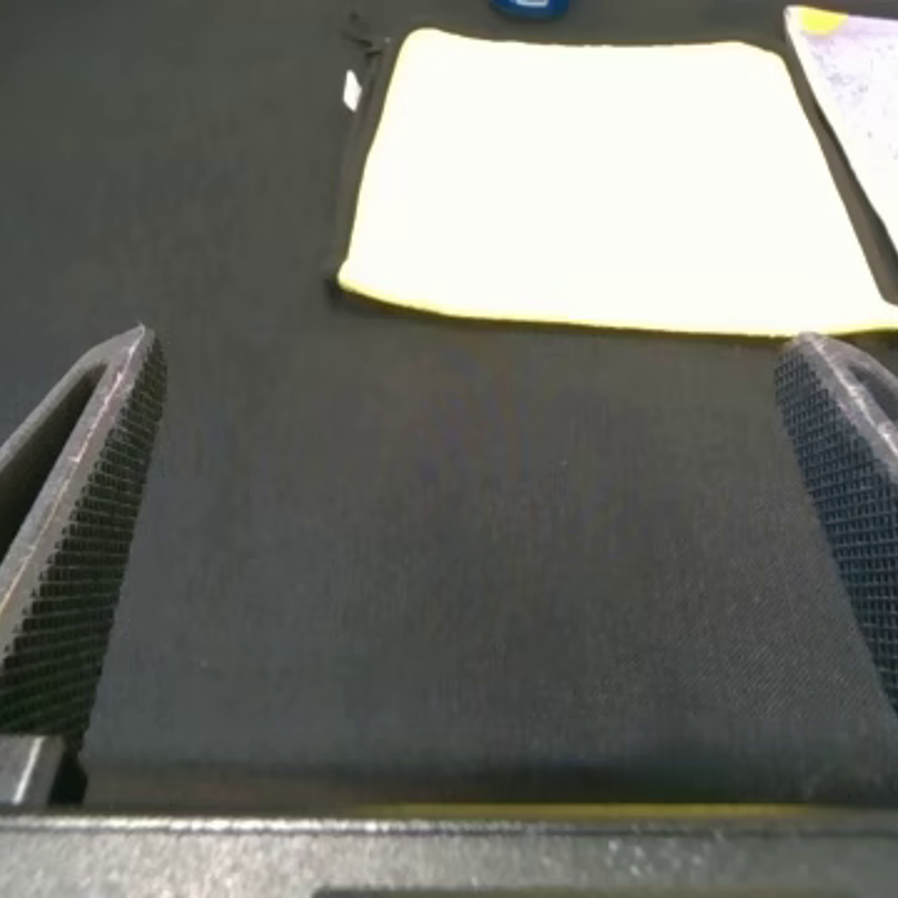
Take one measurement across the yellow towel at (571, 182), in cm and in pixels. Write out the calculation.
Physical size ≈ 29.6 cm
Edges: (364, 174), (838, 193)
Size in the image = √((838 − 364)² + (193 − 174)²) = 474 px
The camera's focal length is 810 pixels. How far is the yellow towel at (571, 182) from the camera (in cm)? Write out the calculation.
Depth = focal length × physical size ÷ size in the image = 810 × 29.6 ÷ 474 = 50.6 cm
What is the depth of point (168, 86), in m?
0.58
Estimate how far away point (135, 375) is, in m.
0.11
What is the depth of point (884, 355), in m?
0.42
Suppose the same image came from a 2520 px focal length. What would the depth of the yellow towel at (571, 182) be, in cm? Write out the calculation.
Depth = focal length × physical size ÷ size in the image = 2520 × 29.6 ÷ 474 = 157.4 cm
